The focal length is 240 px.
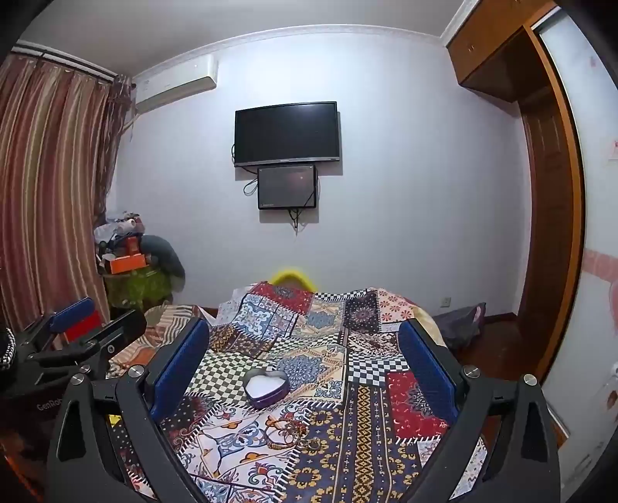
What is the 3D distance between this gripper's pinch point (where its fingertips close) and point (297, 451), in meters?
0.28

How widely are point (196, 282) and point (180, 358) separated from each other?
193.2 cm

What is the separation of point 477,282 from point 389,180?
1.11 m

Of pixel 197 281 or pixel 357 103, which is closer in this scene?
pixel 357 103

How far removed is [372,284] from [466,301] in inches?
34.19

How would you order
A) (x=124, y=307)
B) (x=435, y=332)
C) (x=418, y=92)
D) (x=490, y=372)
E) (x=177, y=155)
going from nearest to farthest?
(x=435, y=332)
(x=490, y=372)
(x=418, y=92)
(x=124, y=307)
(x=177, y=155)

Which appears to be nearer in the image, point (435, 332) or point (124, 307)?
point (435, 332)

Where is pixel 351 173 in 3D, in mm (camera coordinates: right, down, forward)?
(342, -556, 1533)

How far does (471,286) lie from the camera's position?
5.151 feet

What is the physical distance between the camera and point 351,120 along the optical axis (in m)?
1.46

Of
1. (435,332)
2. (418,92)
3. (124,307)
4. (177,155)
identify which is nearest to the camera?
(435,332)

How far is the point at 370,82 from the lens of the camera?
137.1 centimetres

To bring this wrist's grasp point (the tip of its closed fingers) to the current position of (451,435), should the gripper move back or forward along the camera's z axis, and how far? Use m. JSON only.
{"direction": "back", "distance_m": 0.086}

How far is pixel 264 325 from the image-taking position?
0.79 meters

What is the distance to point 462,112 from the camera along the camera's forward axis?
1309mm

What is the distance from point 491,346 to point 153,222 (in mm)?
2961

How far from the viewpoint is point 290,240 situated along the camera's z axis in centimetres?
167.4

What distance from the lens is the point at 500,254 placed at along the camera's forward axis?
1.48 metres

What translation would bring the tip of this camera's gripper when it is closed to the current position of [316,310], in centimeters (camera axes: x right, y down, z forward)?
(6.1, 18.8, 82.8)

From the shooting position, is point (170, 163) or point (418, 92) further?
point (170, 163)

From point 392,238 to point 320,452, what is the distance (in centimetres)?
151.5

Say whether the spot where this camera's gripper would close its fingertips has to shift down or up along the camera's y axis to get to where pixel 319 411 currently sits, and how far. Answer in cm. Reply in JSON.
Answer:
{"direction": "down", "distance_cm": 24.2}

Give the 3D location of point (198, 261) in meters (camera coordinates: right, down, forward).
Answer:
(-0.819, 0.044, 1.786)

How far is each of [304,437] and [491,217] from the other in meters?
1.98

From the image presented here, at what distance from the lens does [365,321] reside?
855mm

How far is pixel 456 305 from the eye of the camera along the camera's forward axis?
1.62m

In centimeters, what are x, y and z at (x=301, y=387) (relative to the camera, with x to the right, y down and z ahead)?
(0.1, 27.9, 45.1)
